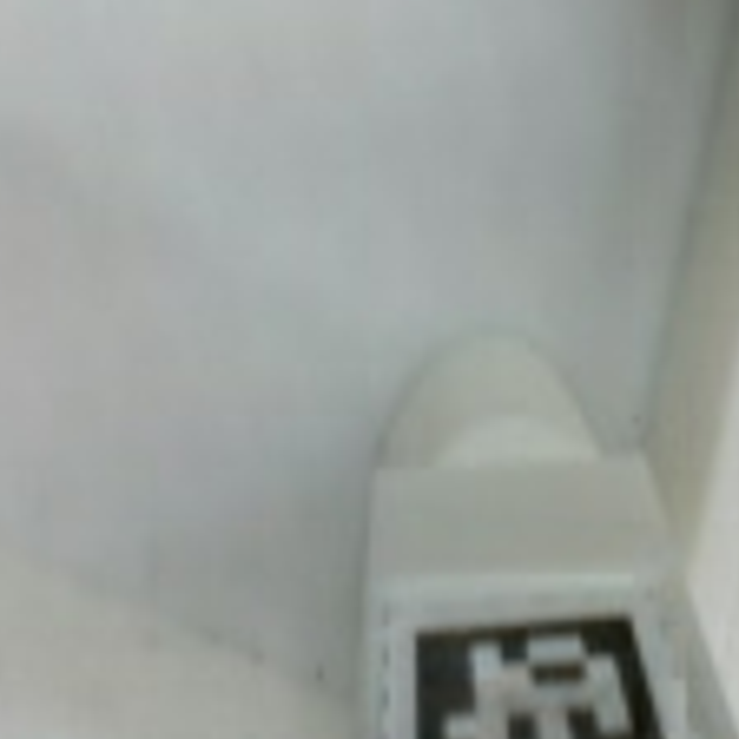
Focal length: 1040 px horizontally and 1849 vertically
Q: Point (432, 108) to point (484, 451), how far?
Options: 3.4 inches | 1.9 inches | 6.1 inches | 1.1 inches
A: 1.1 inches
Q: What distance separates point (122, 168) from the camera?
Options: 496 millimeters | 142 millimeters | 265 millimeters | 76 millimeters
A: 142 millimeters
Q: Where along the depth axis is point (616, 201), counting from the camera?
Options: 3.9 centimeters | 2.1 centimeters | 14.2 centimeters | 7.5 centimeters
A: 14.2 centimeters
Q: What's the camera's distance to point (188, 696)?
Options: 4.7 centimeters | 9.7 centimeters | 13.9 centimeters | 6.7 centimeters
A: 13.9 centimeters
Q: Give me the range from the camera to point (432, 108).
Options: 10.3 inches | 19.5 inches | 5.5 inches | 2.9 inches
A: 5.5 inches
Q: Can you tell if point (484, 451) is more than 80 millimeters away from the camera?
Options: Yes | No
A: Yes
